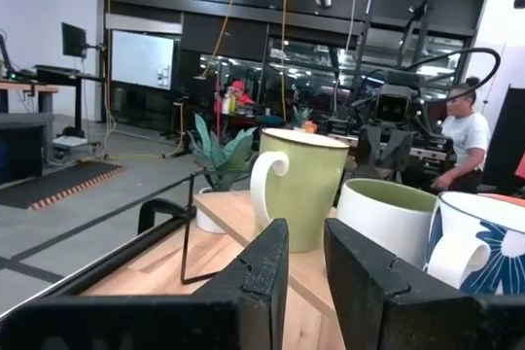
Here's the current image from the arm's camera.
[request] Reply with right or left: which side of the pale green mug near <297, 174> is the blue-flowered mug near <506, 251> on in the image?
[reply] Right.
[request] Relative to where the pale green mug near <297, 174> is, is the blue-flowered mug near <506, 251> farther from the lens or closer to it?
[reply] Closer.
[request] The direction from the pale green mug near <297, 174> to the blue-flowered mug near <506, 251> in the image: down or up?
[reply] Down.
